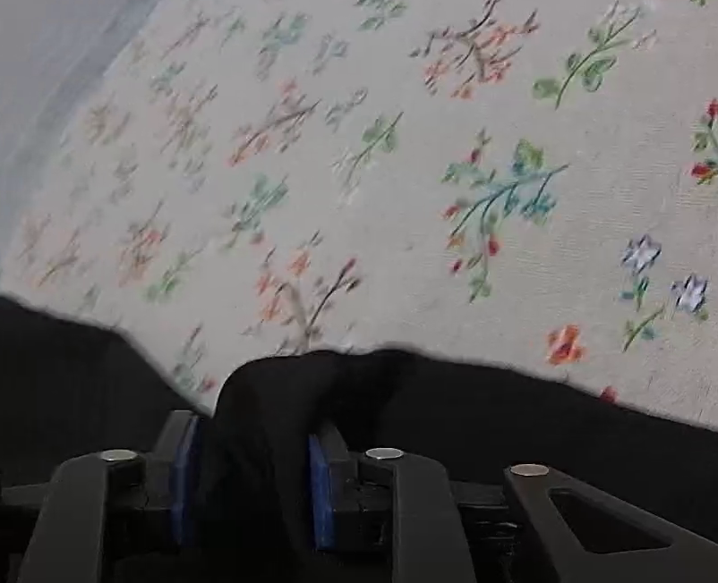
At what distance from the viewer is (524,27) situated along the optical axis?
230 mm

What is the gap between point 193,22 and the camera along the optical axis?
0.483 metres

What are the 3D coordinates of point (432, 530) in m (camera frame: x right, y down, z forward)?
(0.009, 0.028, 0.077)

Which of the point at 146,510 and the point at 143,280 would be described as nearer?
the point at 146,510

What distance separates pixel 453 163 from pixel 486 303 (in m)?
0.057

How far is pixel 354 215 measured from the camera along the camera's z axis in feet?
0.820

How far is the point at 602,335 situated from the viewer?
0.162 metres

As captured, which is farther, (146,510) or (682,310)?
(682,310)

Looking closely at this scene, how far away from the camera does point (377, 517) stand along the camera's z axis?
3.71 inches

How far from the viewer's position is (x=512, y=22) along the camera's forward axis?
0.236m

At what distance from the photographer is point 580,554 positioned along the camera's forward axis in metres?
0.070

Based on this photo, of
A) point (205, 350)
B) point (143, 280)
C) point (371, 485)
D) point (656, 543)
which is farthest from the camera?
point (143, 280)

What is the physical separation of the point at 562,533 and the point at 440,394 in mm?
82

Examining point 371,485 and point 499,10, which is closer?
point 371,485

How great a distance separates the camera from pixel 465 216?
0.697ft

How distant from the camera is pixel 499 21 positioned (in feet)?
0.793

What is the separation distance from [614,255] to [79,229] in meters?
0.379

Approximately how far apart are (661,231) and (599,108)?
0.163 ft

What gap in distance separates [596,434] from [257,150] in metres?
0.229

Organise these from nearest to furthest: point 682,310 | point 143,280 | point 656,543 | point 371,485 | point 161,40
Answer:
point 656,543, point 371,485, point 682,310, point 143,280, point 161,40

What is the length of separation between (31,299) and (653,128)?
1.397 feet

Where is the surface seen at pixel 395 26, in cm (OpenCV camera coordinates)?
(1.9, -11.9, 28.8)

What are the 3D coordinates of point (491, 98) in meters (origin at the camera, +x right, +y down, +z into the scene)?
(0.048, -0.067, 0.227)
